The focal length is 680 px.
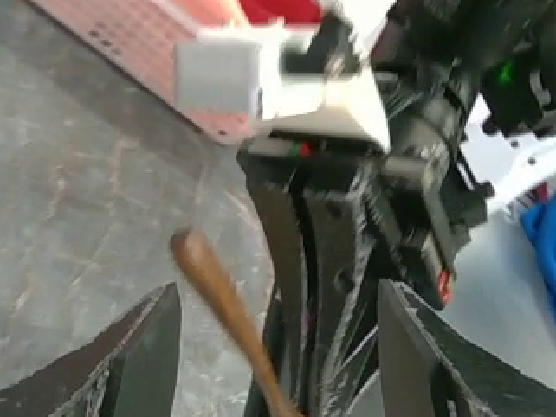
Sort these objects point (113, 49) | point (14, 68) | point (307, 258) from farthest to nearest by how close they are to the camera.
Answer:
point (113, 49) → point (14, 68) → point (307, 258)

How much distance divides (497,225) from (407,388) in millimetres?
778

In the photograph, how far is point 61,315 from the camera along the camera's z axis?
16.19 inches

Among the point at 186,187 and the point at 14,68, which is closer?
the point at 14,68

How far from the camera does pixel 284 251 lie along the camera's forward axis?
0.276 meters

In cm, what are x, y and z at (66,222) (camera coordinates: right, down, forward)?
(-13.9, 0.9, 44.6)

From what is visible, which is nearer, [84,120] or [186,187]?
[84,120]

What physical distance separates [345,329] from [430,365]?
0.175 meters

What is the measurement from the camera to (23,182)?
1.443 ft

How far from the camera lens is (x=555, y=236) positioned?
0.867m

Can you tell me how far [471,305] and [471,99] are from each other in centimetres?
44.9

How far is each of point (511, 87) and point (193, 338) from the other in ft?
0.869

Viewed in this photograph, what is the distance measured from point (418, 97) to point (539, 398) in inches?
8.65

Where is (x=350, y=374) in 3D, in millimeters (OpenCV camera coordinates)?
(31, 71, 289)

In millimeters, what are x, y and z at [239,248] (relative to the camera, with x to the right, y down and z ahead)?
(-30, 32, 539)

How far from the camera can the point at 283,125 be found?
266 millimetres

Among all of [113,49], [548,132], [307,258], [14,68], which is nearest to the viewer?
[307,258]

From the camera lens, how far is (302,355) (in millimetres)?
278

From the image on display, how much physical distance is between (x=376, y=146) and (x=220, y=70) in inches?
2.72

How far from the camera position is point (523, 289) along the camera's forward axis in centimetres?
81.0

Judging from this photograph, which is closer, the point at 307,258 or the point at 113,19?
the point at 307,258

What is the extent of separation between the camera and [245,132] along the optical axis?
0.550 meters

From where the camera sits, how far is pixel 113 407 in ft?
0.296
